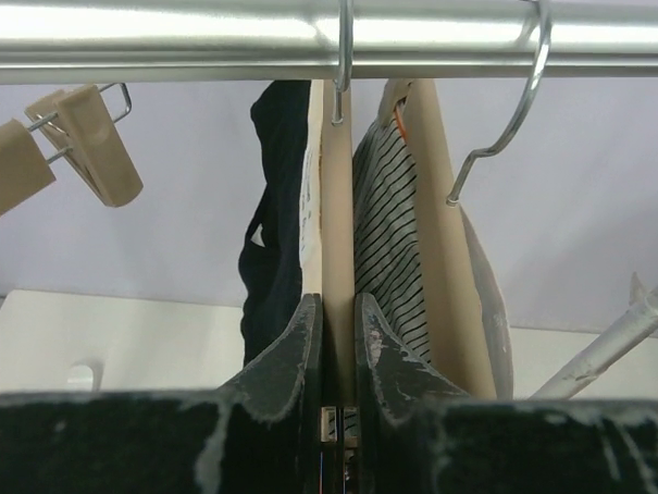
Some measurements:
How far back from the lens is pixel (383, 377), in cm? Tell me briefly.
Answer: From the lens, pixel (383, 377) is about 8.5 cm away.
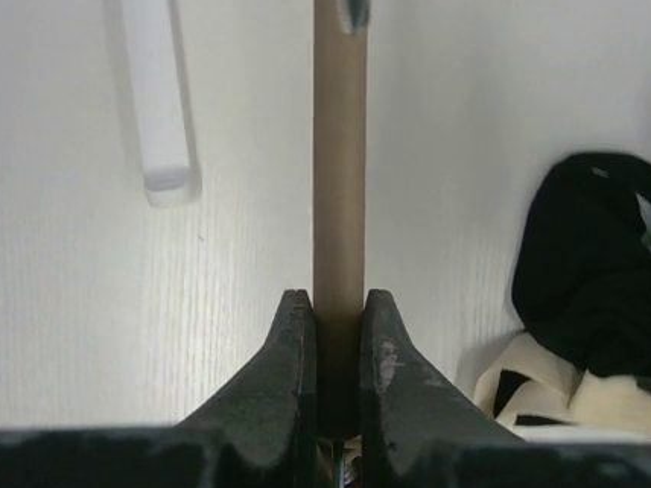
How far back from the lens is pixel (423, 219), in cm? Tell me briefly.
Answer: From the lens, pixel (423, 219) is about 44.1 cm away.
